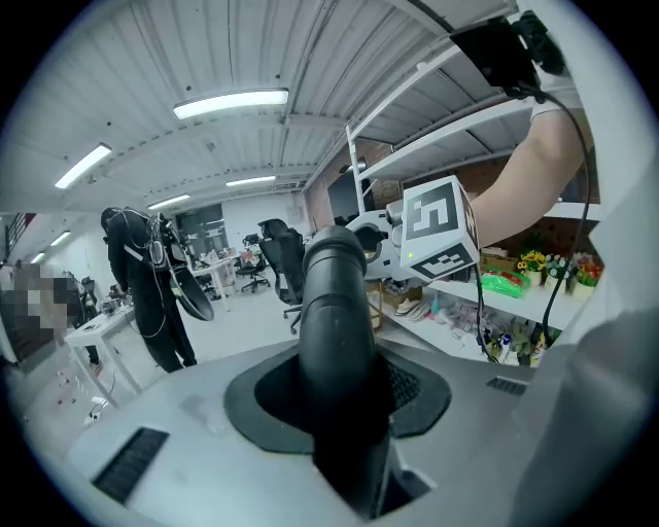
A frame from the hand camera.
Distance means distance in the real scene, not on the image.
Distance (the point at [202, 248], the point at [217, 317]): 1.48 metres.
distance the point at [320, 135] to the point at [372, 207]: 2.29 metres.
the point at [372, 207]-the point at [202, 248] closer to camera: The point at [372, 207].
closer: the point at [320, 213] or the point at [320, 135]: The point at [320, 135].
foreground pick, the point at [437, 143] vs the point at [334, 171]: The point at [437, 143].
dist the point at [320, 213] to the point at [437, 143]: 3.94 metres.
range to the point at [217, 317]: 2.02 metres.
